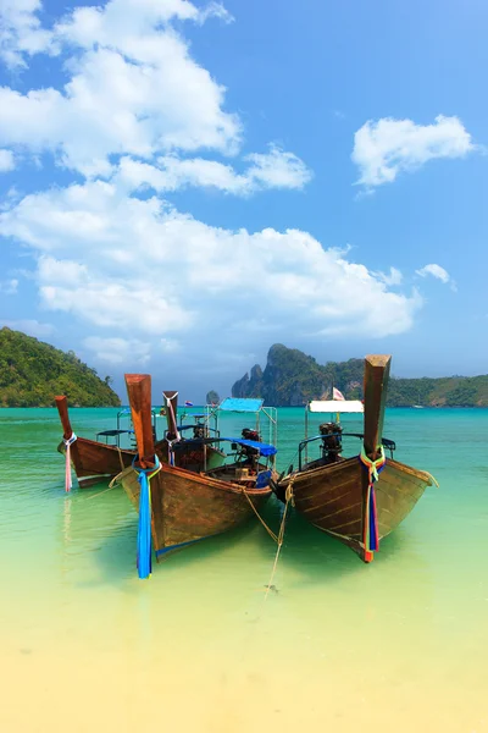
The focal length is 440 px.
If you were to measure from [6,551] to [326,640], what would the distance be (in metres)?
6.60

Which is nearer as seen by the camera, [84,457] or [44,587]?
[44,587]

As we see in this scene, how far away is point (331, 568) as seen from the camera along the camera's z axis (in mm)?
7844

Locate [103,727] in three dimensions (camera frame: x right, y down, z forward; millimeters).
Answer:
(-1341, 3430, 4152)

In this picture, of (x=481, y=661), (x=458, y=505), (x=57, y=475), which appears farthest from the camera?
(x=57, y=475)

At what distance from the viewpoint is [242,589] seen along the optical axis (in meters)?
7.02

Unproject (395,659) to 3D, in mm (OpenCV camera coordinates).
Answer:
(1800, 3463, 5172)

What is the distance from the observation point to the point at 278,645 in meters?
5.41

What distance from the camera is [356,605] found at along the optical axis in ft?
21.3

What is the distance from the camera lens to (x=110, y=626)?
19.3 feet

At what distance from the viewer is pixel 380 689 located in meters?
4.63

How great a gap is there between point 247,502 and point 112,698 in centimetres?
501

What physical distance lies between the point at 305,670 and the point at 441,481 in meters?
14.5

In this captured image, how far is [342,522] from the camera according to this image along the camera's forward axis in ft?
26.7

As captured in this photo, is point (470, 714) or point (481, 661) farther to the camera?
point (481, 661)

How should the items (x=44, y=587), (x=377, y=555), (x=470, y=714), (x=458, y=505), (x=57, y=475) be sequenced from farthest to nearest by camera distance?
1. (x=57, y=475)
2. (x=458, y=505)
3. (x=377, y=555)
4. (x=44, y=587)
5. (x=470, y=714)

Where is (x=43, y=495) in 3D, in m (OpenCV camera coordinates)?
(-6.55, 4.20, 14.24)

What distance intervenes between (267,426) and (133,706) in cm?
4789

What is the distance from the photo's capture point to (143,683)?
472 centimetres

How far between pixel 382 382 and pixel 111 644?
5008 mm

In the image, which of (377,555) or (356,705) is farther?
(377,555)

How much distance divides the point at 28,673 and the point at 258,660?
101 inches

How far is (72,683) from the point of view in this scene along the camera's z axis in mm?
4707
